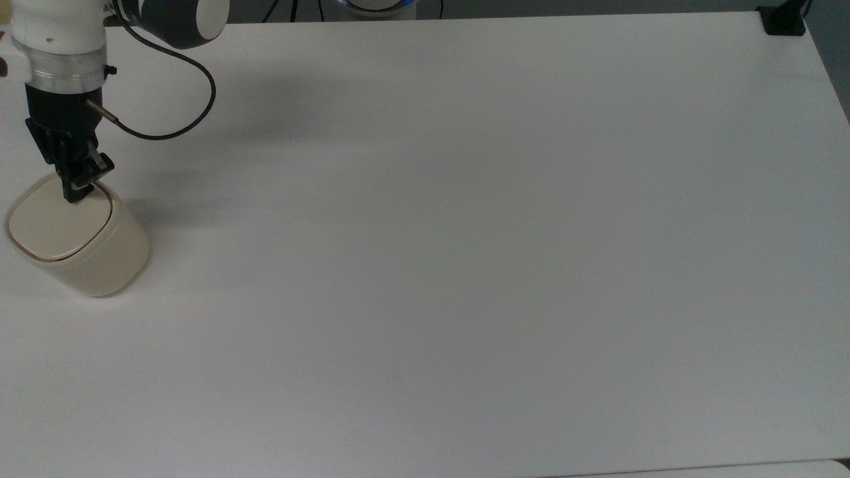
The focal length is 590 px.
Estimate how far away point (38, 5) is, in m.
0.56
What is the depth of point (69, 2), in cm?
56.5
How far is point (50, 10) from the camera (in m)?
0.56
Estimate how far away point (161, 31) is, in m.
0.63
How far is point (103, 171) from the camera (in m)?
0.70
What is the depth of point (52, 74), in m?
0.61
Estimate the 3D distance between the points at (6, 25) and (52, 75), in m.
0.09
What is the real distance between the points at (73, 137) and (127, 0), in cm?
17.3
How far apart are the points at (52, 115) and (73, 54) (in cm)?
8.3
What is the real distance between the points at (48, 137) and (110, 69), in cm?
12.1
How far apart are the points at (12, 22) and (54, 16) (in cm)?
5.4
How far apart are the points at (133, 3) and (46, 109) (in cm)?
15.1
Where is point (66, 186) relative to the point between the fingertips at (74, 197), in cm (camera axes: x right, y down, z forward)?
0.6, -1.2, -2.5
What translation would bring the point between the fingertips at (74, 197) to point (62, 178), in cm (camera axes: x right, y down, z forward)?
0.2, -2.2, -2.9
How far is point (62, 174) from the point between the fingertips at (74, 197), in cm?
4.4
